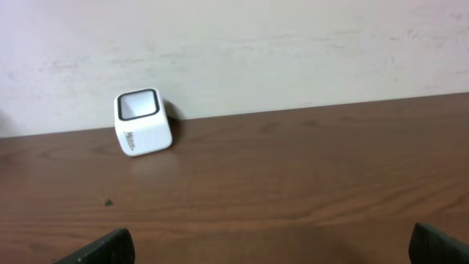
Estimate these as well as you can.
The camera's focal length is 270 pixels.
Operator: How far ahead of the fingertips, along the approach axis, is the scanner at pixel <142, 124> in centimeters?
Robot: 36.9 cm
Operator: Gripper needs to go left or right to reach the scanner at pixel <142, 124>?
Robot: left
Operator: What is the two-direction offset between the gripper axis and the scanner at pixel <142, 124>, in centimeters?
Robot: 21.7 cm left; 8.1 cm down
